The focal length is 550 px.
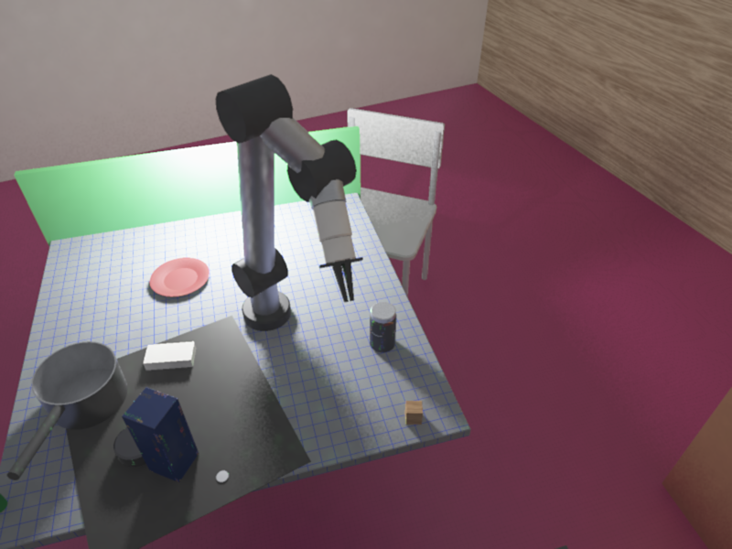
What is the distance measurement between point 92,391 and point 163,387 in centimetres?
15.6

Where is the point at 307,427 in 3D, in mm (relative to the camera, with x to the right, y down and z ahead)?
(-125, 331, 1197)

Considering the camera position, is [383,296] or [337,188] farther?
[383,296]

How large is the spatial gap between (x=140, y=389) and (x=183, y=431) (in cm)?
26.3

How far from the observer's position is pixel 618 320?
2.612 metres

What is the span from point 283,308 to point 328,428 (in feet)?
1.159

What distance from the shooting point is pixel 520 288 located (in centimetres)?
277.5

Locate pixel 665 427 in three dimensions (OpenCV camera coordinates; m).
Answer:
(1.181, 0.604, 2.184)

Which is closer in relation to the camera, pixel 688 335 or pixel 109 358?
pixel 109 358

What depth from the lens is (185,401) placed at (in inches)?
49.04

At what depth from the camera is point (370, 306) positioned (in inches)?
57.90

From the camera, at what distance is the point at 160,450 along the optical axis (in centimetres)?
102.7

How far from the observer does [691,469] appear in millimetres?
1849

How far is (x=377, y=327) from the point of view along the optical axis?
128.8 centimetres

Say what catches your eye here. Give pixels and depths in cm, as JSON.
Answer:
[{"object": "jar", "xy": [382, 327], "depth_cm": 128.3}, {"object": "box", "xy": [169, 356], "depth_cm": 130.8}, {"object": "pot", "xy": [73, 383], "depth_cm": 127.7}, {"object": "plate", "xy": [179, 276], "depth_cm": 155.1}]

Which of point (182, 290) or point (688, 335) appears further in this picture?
point (688, 335)

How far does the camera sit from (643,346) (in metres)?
2.495

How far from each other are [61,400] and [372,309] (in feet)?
2.389
